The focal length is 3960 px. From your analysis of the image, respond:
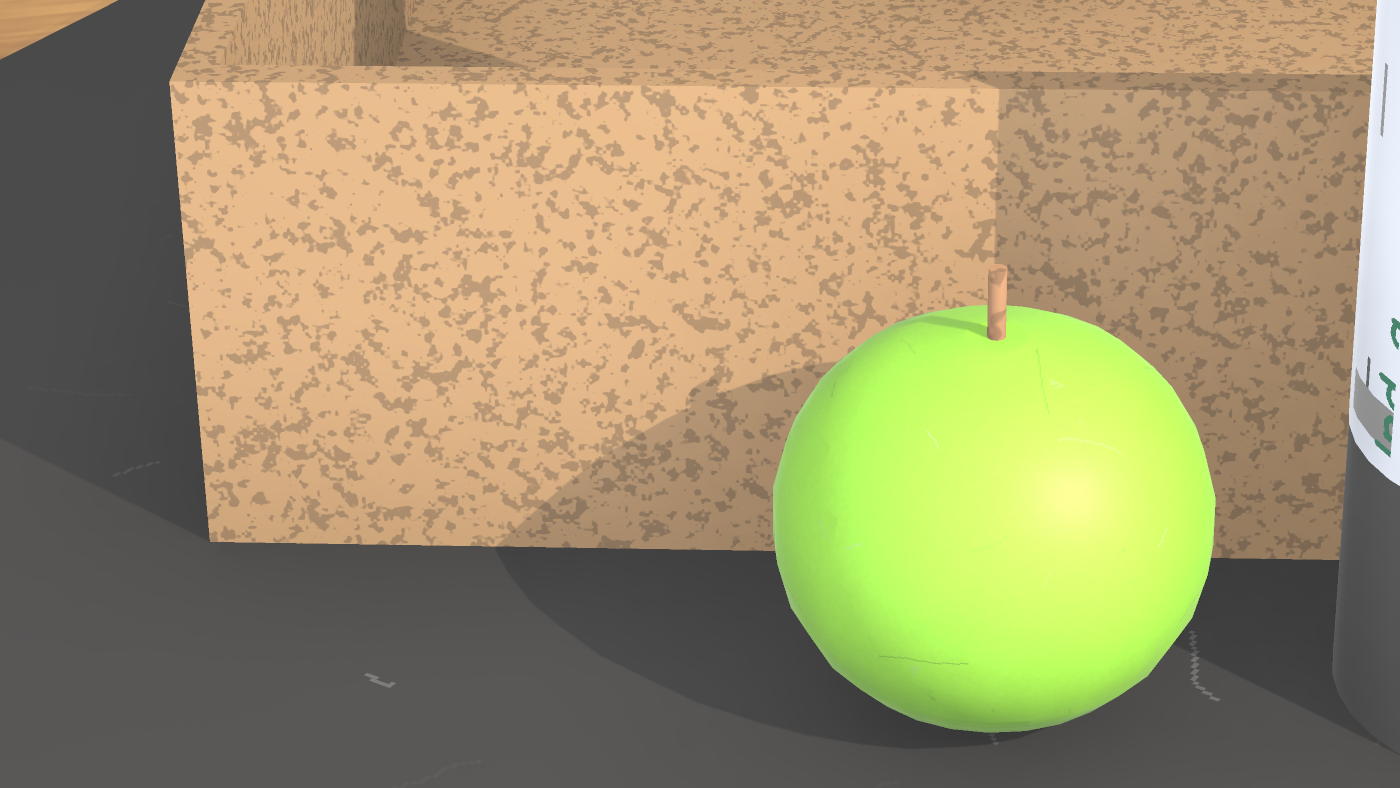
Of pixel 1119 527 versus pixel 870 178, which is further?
pixel 870 178

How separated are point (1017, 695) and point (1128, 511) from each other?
0.029 m

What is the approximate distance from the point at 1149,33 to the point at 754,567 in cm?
20.4

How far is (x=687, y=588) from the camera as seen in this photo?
0.578 meters

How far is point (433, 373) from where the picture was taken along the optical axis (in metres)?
0.576

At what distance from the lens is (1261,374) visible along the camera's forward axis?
1.863 ft

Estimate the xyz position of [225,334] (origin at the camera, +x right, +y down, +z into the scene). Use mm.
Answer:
(-69, -9, 575)

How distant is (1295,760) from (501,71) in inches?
5.74

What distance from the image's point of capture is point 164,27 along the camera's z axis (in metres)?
0.766

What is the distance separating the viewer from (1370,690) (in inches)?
21.19

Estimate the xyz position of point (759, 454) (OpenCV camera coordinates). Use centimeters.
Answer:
(0.9, 0.9, 57.9)

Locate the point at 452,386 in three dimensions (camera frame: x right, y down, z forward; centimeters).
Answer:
(-3.6, -0.1, 57.7)

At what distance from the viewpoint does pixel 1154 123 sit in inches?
21.67

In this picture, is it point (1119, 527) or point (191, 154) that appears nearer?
point (1119, 527)

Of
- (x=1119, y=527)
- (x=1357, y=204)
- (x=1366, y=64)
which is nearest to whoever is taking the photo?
(x=1119, y=527)

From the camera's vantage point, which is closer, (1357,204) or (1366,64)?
(1357,204)

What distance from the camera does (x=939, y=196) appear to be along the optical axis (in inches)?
21.96

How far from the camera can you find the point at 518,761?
21.20 inches

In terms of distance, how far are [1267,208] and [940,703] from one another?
0.088 m

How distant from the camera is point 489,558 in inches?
23.08

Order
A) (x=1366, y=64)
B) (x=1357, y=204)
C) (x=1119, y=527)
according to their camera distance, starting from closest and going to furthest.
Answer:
(x=1119, y=527), (x=1357, y=204), (x=1366, y=64)

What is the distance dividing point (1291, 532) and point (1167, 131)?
67 millimetres
